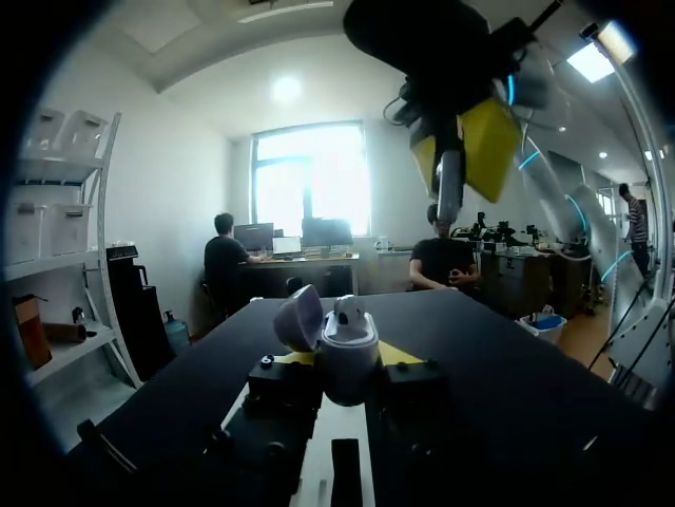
Looking at the spot at (x=496, y=247) and the spot at (x=176, y=327), what sits nearer the lens is the spot at (x=176, y=327).
The direct distance between the spot at (x=461, y=337) and the spot at (x=176, y=327) works out to 180 centimetres.
Looking through the camera, the spot at (x=381, y=278) is about 242 centimetres away.
The spot at (x=311, y=263) sits 200 centimetres from the camera.
From the lens, the spot at (x=344, y=251) is about 239 centimetres away.
From the lens, the spot at (x=345, y=270) is about 218 centimetres away.
The depth at the spot at (x=461, y=337) is 35 centimetres.
Taking depth into account, the spot at (x=345, y=270) and the spot at (x=344, y=251) are 29 centimetres apart.
